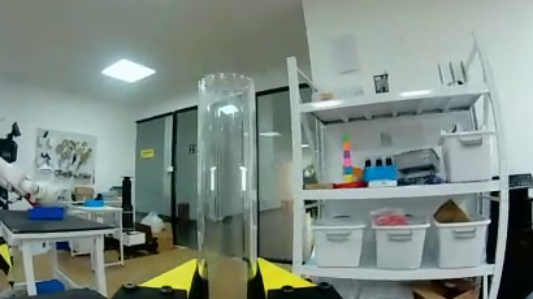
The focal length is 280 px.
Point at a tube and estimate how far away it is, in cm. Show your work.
Pixel: (222, 268)
Edges: (200, 274), (254, 274)
Span in the image = 254 - 200 = 54 px
Real span ≈ 1.9 cm
Depth = focal length · real span / span in the image = 280 · 1.9 / 54 = 9.9 cm
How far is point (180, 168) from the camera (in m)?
4.38
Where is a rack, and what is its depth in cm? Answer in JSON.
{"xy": [414, 109], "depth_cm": 141.3}
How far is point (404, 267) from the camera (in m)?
1.08
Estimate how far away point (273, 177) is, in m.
3.50
